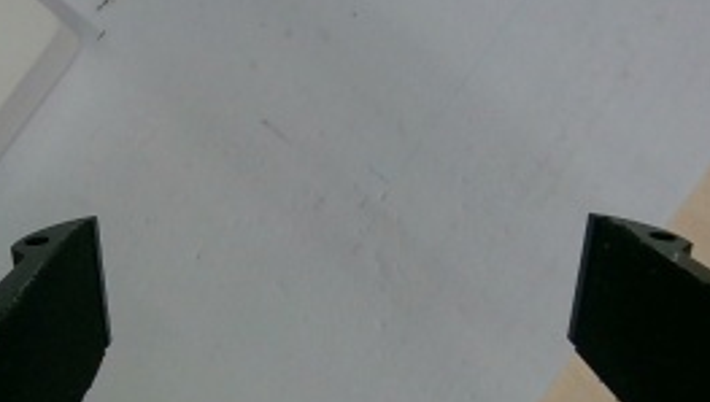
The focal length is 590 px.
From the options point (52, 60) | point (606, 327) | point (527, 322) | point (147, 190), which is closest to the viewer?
point (606, 327)

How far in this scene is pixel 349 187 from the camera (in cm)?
27.6

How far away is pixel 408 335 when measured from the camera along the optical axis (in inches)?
11.03

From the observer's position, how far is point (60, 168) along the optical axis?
0.823 ft

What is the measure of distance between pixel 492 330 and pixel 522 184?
0.071 metres

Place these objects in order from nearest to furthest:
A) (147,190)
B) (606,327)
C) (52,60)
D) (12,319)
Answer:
(12,319)
(606,327)
(52,60)
(147,190)

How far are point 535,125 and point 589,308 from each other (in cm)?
20.2

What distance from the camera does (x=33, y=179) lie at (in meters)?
0.249

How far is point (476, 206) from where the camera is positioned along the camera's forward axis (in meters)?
0.287

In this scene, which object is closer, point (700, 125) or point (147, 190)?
point (147, 190)

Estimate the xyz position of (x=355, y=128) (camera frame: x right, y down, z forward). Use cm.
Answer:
(-0.1, -3.4, 27.7)

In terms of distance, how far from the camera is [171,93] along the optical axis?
26.1 centimetres

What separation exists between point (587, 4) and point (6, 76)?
0.265 m

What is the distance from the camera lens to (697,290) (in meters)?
0.081

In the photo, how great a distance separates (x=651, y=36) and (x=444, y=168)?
0.397 ft

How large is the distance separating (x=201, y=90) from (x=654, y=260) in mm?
216

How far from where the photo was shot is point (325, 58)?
274 mm

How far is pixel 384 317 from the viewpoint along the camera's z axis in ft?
0.913

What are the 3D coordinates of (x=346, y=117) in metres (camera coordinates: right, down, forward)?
(-0.005, -0.039, 0.276)

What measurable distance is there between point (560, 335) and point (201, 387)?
0.565ft

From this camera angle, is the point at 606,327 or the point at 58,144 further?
the point at 58,144

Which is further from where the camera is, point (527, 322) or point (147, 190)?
point (527, 322)

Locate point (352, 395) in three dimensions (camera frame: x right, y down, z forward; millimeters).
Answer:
(-2, 91, 275)
